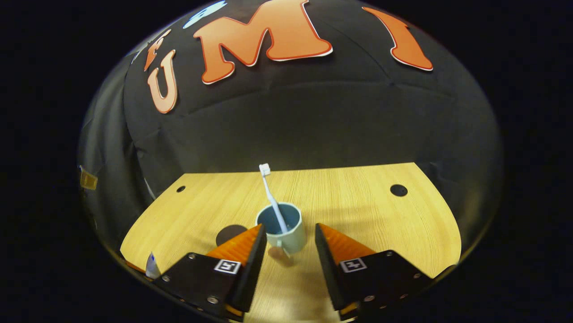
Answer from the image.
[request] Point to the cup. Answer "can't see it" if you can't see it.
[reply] (293,240)
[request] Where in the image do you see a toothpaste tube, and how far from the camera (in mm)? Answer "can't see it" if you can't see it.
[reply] can't see it
